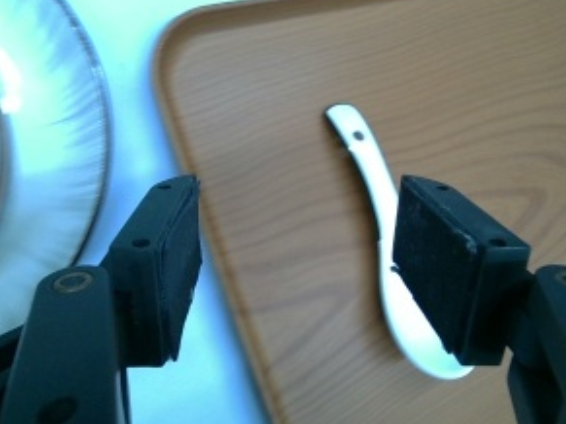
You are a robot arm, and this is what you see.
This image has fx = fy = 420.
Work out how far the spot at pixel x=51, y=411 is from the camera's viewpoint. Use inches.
1.9 inches

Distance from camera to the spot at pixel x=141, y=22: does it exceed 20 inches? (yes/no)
no

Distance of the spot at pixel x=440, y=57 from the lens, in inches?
9.4 inches

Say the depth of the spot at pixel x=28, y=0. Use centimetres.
14.7 centimetres

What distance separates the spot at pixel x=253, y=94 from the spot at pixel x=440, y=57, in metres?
0.117 metres

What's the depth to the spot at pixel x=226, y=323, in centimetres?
17.7 centimetres

